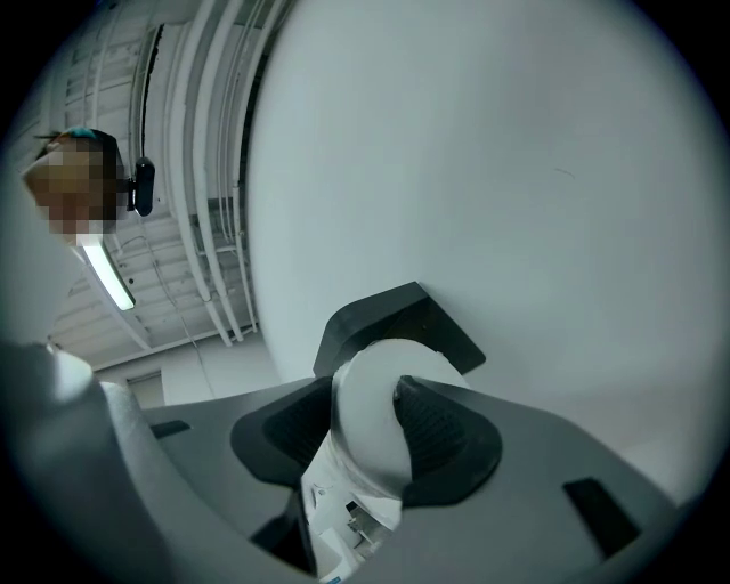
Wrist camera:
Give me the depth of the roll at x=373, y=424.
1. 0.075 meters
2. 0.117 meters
1.
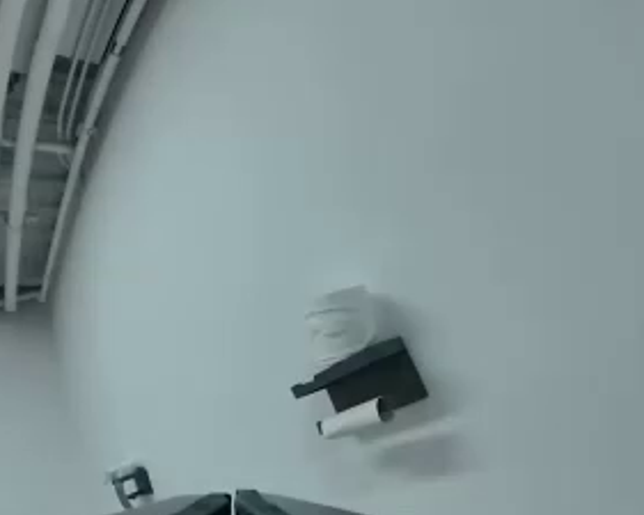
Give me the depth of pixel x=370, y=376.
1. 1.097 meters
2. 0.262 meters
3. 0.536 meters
3.
